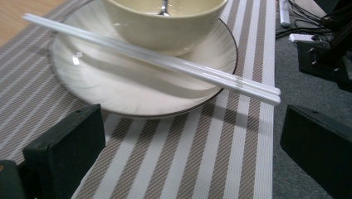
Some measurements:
**Question:** Checking: how far is the striped placemat @ 174,165 from my camera right now? Measure in centimeters. Answer in a sentence.
**Answer:** The striped placemat @ 174,165 sits about 14.5 cm away.

**Question:** Checking: how far is the cream bowl @ 166,25 from my camera right now? Measure in centimeters. Answer in a sentence.
**Answer:** The cream bowl @ 166,25 sits about 13.4 cm away.

**Question:** Checking: how far is pixel 328,13 from my camera right now? Measure in centimeters. Answer in a sentence.
**Answer:** Pixel 328,13 sits about 133.9 cm away.

**Question:** Checking: how far is pixel 147,22 from my camera right now? Measure in centimeters. Answer in a sentence.
**Answer:** Pixel 147,22 sits about 13.3 cm away.

**Question:** Checking: how far is pixel 169,191 from my camera right now? Measure in centimeters. Answer in a sentence.
**Answer:** Pixel 169,191 sits about 13.4 cm away.

**Question:** Checking: how far is pixel 71,56 from my camera right now? Measure in centimeters. Answer in a sentence.
**Answer:** Pixel 71,56 sits about 17.5 cm away.

**Question:** Depth reading at the white plate @ 95,89? Measure in centimeters. Tell me briefly.
**Answer:** Depth: 16.5 cm.

**Question:** How far is pixel 40,50 from me, looking through this camera? Measure in centimeters. Tell me briefly.
**Answer:** Close to 20.0 cm.

